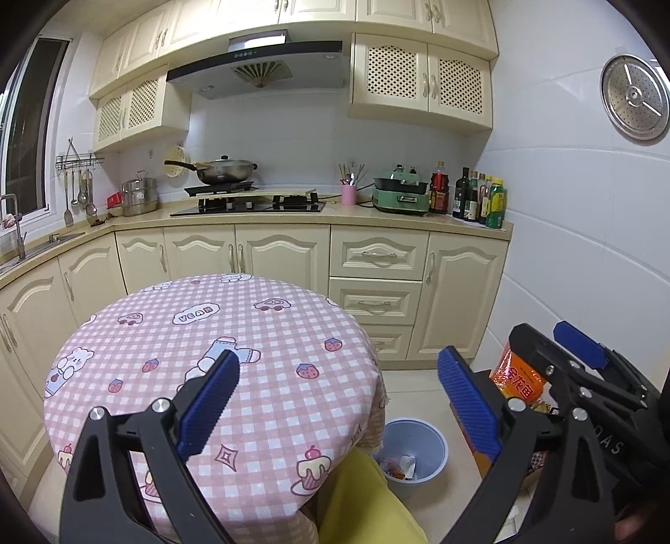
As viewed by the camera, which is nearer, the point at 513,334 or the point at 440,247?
the point at 513,334

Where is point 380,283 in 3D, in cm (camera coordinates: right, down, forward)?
(18.2, 1.5, 108.9)

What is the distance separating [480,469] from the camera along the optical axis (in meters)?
0.684

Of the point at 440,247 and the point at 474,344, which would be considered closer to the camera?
the point at 440,247

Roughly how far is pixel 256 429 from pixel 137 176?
5.844 ft

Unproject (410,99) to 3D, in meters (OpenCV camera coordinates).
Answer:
(0.355, -0.880, 0.995)

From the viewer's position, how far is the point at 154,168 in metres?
1.402

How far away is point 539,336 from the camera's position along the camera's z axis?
0.105 meters

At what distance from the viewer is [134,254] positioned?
106.0 centimetres

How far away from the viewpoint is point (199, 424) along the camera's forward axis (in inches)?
2.78

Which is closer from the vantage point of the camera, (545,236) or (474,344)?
(545,236)

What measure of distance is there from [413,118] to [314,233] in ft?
2.887

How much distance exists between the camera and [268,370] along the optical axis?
1.022ft

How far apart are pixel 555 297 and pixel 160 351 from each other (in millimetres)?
1118

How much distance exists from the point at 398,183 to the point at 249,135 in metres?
0.990

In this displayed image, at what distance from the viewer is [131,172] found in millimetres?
1396

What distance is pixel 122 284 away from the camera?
1118mm

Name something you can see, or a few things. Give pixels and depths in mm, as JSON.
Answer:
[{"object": "collected trash", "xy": [400, 464], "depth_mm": 723}]
